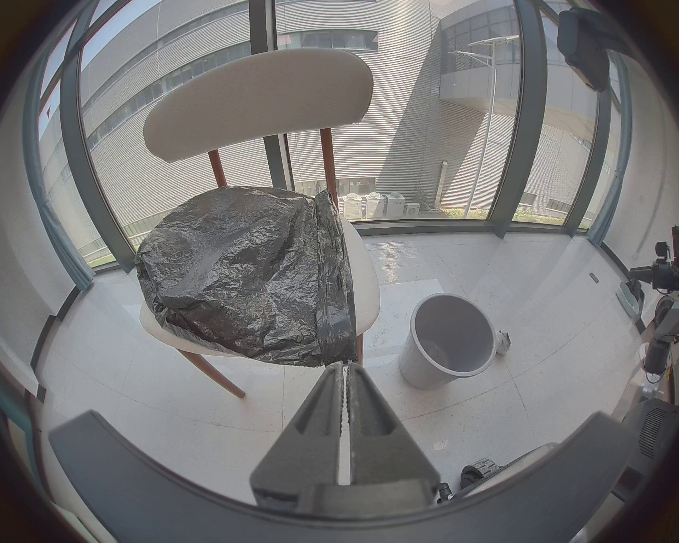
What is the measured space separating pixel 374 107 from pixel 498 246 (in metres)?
1.116

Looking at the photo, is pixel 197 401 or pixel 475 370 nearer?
pixel 475 370

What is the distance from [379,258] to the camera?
92.1 centimetres

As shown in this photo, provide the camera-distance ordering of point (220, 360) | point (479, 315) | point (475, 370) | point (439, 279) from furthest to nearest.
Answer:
point (439, 279)
point (220, 360)
point (479, 315)
point (475, 370)

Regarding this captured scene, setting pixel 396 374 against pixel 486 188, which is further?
pixel 486 188

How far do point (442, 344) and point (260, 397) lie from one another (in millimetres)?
581

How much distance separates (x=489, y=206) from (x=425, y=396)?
1315mm

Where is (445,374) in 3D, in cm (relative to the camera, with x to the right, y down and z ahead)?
(21.1, 20.3, 30.5)

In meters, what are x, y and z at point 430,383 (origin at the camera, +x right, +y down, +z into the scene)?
(0.226, 0.275, 0.383)

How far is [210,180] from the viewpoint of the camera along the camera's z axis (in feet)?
2.516

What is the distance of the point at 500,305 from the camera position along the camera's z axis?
2.187 ft

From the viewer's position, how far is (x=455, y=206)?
1.036 metres

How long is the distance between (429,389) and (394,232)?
83.4cm

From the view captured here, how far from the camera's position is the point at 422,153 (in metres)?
0.819

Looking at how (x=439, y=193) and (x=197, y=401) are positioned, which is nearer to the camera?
(x=197, y=401)

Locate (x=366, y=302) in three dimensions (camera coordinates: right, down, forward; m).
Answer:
(0.034, 0.037, 0.219)

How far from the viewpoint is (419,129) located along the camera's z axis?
0.738 meters

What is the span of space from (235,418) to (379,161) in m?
1.209

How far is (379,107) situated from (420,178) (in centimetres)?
43.8

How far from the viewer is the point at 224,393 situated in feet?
1.528

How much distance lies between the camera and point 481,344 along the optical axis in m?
0.370

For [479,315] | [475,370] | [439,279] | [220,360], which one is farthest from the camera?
[439,279]

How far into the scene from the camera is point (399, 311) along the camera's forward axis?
27.36 inches
